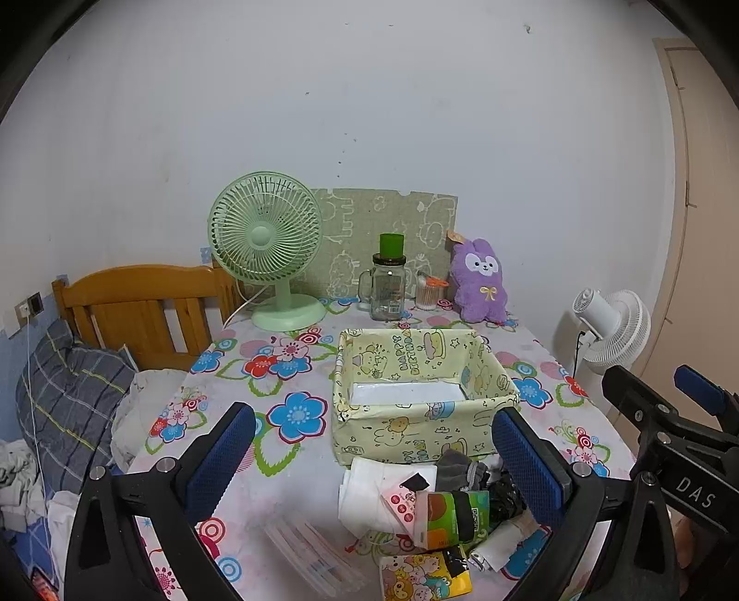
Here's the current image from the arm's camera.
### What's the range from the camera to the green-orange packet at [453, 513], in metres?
0.196

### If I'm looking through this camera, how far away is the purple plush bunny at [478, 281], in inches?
24.5

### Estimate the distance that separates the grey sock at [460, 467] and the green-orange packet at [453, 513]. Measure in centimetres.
6.7

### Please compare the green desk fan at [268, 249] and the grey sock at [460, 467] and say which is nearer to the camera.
grey sock

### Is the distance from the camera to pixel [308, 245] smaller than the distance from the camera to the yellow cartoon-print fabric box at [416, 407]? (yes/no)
no

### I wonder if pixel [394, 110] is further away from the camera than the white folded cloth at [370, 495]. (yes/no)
yes

